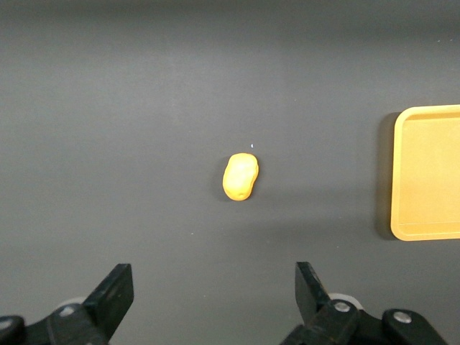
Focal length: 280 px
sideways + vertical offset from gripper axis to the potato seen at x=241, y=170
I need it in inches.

Move 1.1 inches to the right and 1.6 inches up.

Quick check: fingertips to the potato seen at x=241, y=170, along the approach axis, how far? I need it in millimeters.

Approximately 350 millimeters.

